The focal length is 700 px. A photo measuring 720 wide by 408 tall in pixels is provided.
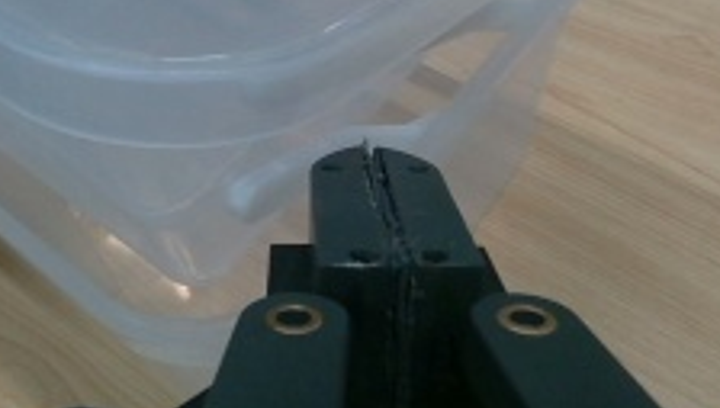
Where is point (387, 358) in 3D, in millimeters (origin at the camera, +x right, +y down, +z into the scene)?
(3, 18, 86)

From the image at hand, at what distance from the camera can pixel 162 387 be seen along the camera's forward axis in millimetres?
238

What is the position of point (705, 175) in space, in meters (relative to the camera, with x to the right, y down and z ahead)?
(0.134, -0.012, 0.281)

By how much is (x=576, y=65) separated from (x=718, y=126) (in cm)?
6.2

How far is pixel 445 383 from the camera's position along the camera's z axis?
86 millimetres

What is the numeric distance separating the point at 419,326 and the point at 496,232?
7.53 inches

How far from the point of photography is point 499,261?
263mm

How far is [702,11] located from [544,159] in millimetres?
121

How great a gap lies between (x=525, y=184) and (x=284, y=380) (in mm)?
229

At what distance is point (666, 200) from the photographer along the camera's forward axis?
0.276m

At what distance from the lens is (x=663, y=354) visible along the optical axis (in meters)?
0.242

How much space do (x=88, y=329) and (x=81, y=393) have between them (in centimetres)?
2.4

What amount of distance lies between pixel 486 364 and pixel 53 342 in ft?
0.721

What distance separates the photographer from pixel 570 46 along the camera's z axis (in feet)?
1.063

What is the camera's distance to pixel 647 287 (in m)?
0.255

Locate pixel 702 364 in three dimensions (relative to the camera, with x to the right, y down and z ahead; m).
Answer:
(0.111, 0.052, 0.239)

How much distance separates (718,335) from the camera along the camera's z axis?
0.803 ft

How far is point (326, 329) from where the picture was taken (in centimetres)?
7.3
